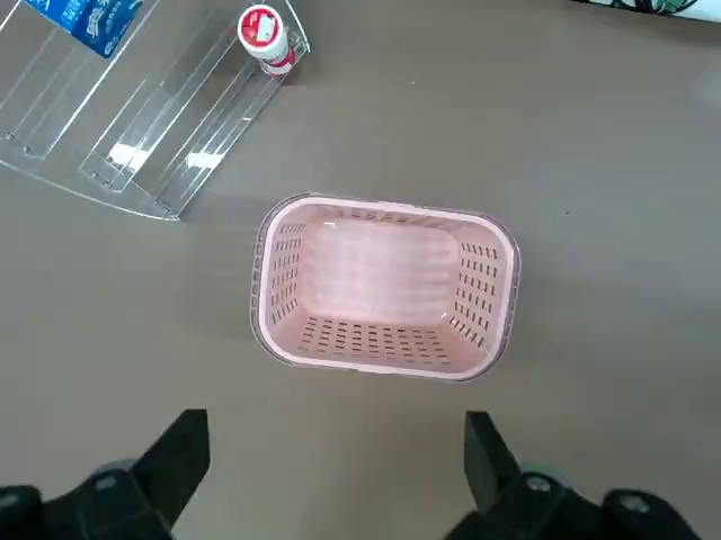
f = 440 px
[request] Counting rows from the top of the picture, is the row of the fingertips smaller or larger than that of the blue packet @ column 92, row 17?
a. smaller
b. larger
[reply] b. larger
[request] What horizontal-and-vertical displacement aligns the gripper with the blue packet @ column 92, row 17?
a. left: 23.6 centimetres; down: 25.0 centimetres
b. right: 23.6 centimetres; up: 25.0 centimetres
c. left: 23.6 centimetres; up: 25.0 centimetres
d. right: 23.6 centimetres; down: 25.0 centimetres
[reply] c. left: 23.6 centimetres; up: 25.0 centimetres
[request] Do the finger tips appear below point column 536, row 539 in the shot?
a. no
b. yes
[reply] a. no
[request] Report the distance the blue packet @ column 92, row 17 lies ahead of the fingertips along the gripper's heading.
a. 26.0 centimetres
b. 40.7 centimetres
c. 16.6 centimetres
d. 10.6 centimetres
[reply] a. 26.0 centimetres
